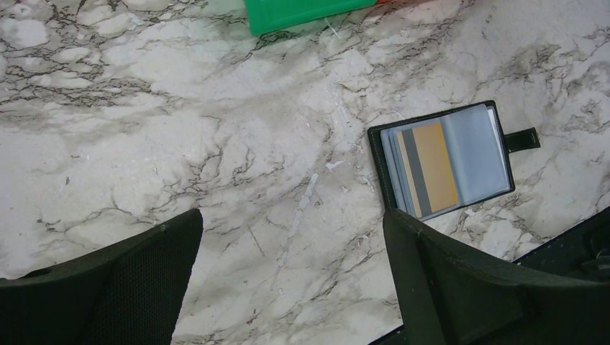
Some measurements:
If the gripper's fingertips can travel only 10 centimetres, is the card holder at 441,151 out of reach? Yes.
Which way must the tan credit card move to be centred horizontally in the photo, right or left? Left.
